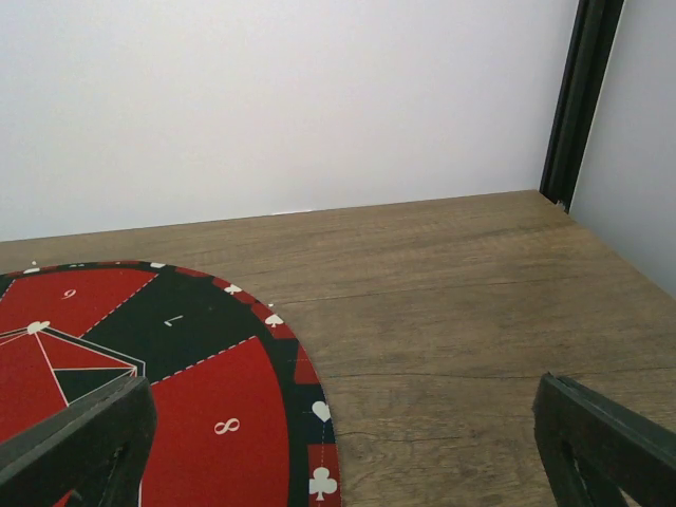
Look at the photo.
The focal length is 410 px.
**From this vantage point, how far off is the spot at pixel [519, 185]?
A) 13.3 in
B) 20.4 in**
B

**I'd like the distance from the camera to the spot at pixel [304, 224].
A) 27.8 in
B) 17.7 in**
B

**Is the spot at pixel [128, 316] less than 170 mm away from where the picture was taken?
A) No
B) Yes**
A

